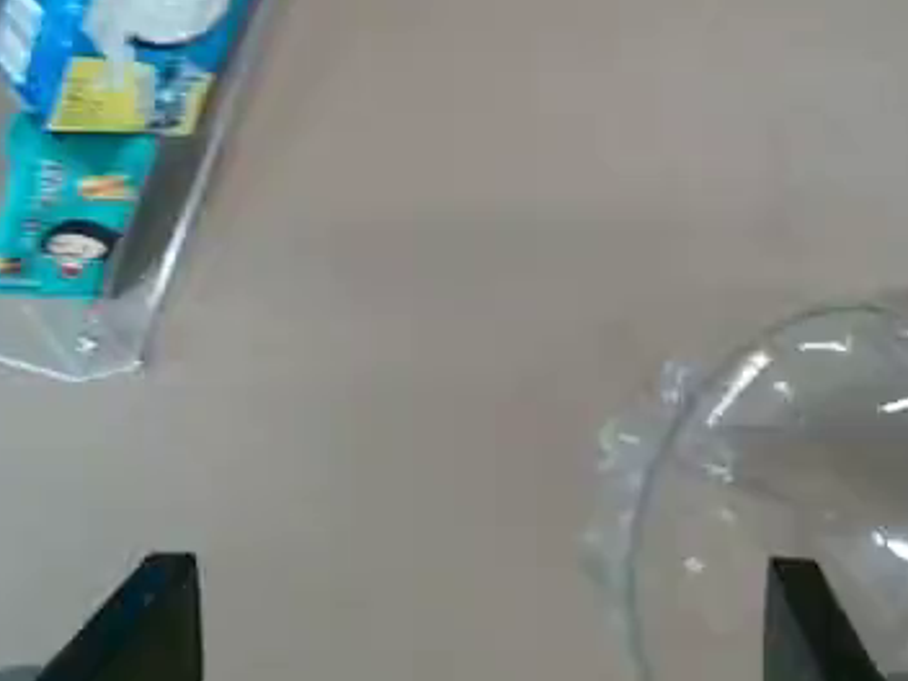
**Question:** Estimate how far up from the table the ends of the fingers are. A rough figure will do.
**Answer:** 6 inches

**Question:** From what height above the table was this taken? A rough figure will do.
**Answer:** 11 inches

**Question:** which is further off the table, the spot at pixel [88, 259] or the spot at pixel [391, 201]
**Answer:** the spot at pixel [88, 259]

